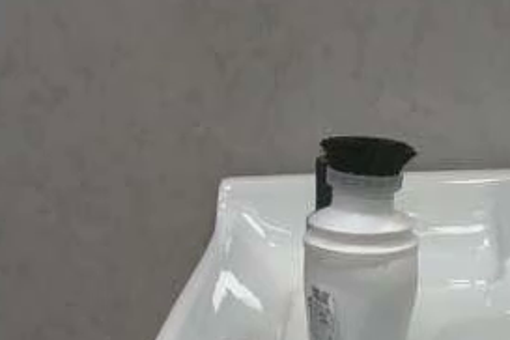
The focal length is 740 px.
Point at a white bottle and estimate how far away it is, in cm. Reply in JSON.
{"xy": [361, 301], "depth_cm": 25.1}
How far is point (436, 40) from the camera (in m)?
0.590
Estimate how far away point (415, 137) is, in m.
0.607
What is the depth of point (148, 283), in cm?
63.1
